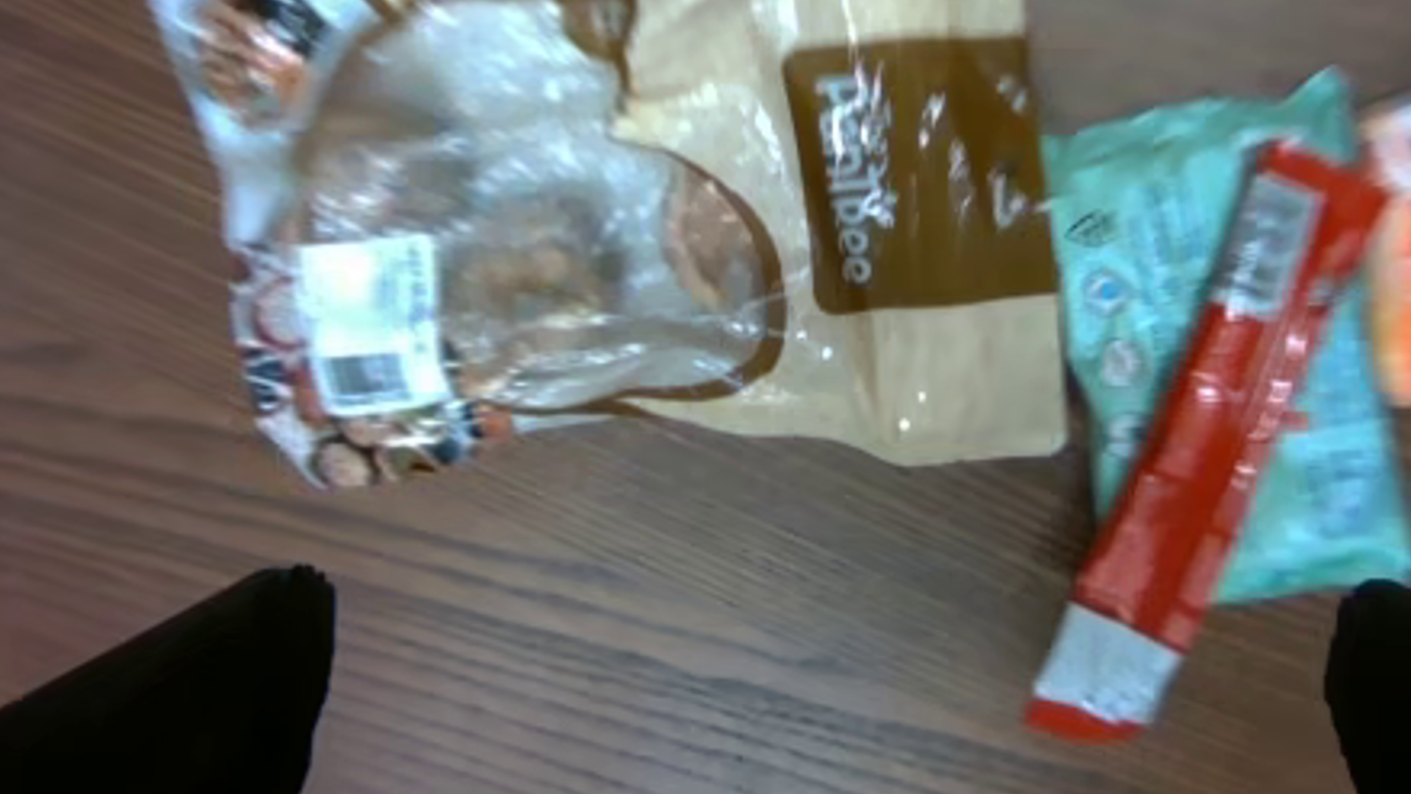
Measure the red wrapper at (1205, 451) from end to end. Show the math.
Real span ≈ 15.3 cm
Edges: (1085, 736), (1327, 165)
Span in the image = √((1327 - 1085)² + (736 - 165)²) = 620 px
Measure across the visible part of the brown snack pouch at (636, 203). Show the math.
Real span ≈ 21.8 cm
Edges: (237, 250), (1038, 157)
Span in the image = √((1038 - 237)² + (250 - 157)²) = 806 px
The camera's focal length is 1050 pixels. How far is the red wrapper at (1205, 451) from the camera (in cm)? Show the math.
Depth = focal length × real span / span in the image = 1050 × 15.3 / 620 = 25.9 cm
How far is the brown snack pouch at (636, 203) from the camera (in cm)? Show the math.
Depth = focal length × real span / span in the image = 1050 × 21.8 / 806 = 28.4 cm
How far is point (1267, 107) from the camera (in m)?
0.270
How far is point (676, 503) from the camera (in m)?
0.307
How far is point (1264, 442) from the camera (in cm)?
24.9
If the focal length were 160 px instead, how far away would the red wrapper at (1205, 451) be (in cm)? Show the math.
Depth = focal length × real span / span in the image = 160 × 15.3 / 620 = 3.9 cm
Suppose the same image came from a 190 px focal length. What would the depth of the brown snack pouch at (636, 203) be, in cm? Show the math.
Depth = focal length × real span / span in the image = 190 × 21.8 / 806 = 5.1 cm
